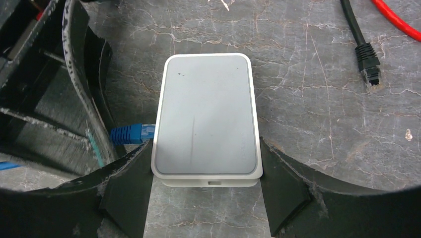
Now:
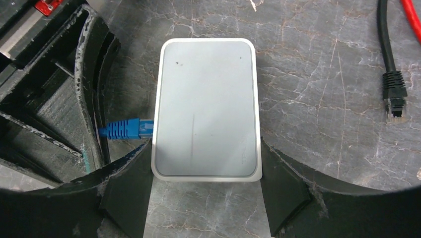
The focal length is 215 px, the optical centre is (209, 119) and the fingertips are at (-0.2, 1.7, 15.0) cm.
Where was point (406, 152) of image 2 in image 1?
[391, 117]
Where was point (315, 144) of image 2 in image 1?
[305, 123]
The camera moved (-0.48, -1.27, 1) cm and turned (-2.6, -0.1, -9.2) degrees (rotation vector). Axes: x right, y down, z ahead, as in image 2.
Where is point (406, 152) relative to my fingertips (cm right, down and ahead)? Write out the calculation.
In image 1: (391, 117)
Lens distortion: small
With the camera's turn undone = (391, 117) rotated by (2.6, 0.1, 9.2) degrees = (390, 136)
Shift in x = 390 - 406 = -16 px
Pixels from centre = 390 - 209 = 181 px
Depth = (focal length · move right - pixels from centre · move ahead) / shift = (215 · (-0.48) - 181 · 1) / (-16) = (-103.2 - 181) / (-16) = -284.2 / (-16) = 17.8 cm
Right of the camera ≈ 16.5 cm
Down from the camera ≈ 2.7 cm
Offset = (right, down, depth) - fingertips = (16.5, 2.7, 17.8) - (-0.2, 1.7, 15.0) = (16.7, 1.0, 2.8) cm
Between the fingers? no
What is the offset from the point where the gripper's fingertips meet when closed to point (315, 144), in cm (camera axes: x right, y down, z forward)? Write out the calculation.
In image 1: (305, 123)
Lens distortion: small
With the camera's turn undone = (305, 123) rotated by (2.6, 0.1, 9.2) degrees = (304, 129)
Shift in y = 129 - 144 = -15 px
Pixels from centre = 129 - 119 = 10 px
Depth = (focal length · move down - pixels from centre · move ahead) / shift = (215 · (-1.27) - 10 · 1) / (-15) = (-273.05 - 10) / (-15) = -283.05 / (-15) = 18.9 cm
Right of the camera = (x - centre x) · depth / focal length = (315 - 209) · 18.9 / 215 = 9.3 cm
Down from the camera = (y - centre y) · depth / focal length = (144 - 119) · 18.9 / 215 = 2.2 cm
Offset = (right, down, depth) - fingertips = (9.3, 2.2, 18.9) - (-0.2, 1.7, 15.0) = (9.5, 0.5, 3.9) cm
Between the fingers? no
